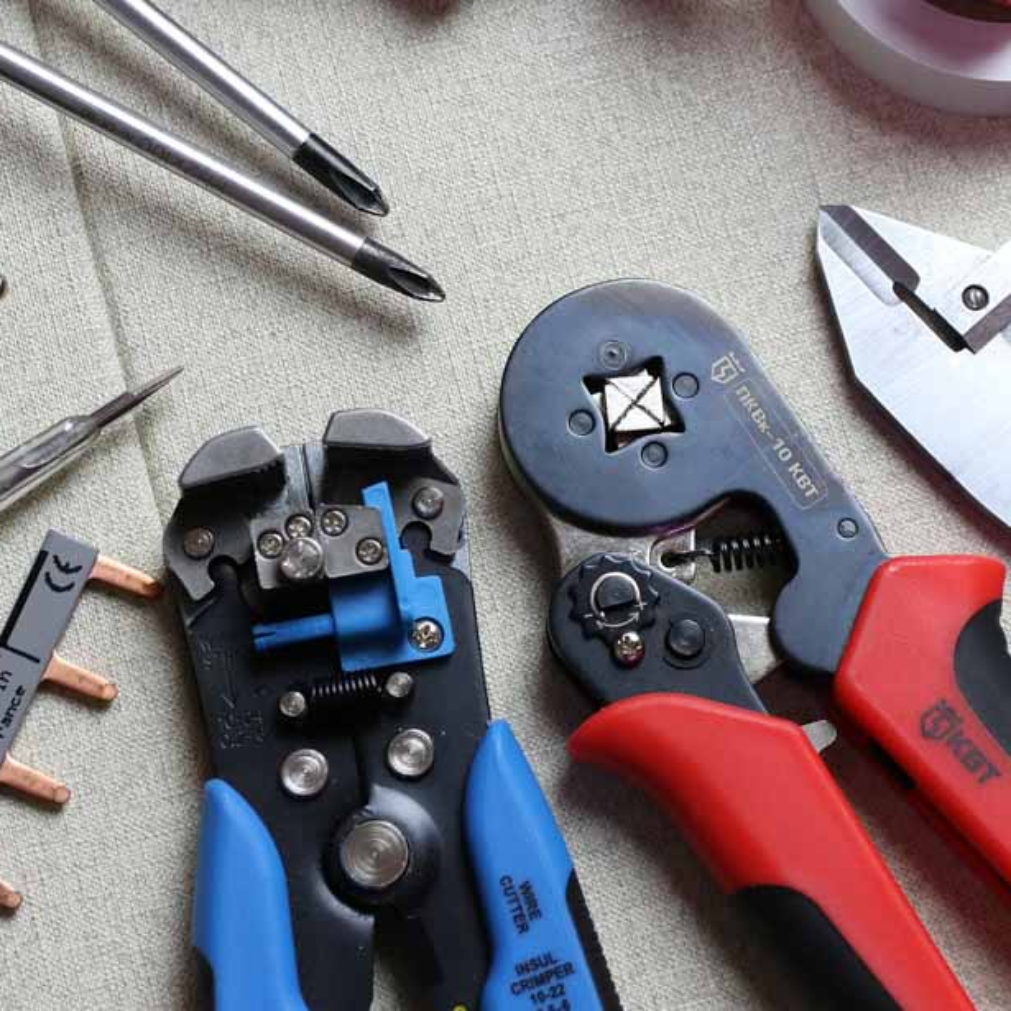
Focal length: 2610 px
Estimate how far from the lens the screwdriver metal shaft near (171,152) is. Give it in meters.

About 0.429 m from the camera.

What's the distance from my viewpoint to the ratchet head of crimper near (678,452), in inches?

16.4 in or so.

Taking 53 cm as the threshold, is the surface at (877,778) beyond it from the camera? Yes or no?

No.

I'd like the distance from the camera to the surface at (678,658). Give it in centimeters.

Roughly 40.8 cm from the viewpoint.

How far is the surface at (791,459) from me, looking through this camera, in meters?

Roughly 0.417 m from the viewpoint.

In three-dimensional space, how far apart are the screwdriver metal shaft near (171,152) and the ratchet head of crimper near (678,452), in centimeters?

They're about 9.6 cm apart.

